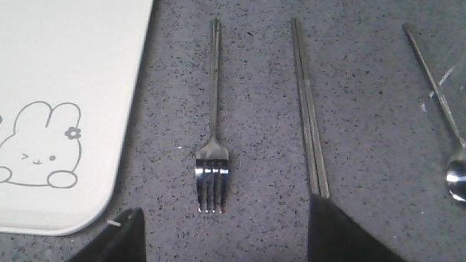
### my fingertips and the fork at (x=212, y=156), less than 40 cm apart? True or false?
True

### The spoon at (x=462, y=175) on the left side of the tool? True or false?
False

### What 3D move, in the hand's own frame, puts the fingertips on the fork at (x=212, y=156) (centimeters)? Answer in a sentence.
It's 1 cm to the left, 5 cm down and 17 cm forward in the gripper's frame.

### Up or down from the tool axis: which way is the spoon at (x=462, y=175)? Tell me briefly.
The gripper should go down.

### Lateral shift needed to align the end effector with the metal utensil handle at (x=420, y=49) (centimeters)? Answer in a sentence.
I need to move sideways to line up with the metal utensil handle at (x=420, y=49), and the move is 18 cm to the right.

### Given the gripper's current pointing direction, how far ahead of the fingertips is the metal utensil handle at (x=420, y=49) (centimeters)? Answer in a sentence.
Along the tool axis, the metal utensil handle at (x=420, y=49) sits beyond the tool tip by 27 cm.

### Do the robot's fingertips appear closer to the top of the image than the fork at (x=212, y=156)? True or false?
False.

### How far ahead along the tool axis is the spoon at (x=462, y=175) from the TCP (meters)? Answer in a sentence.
Along the tool axis, the spoon at (x=462, y=175) sits beyond the tool tip by 0.17 m.

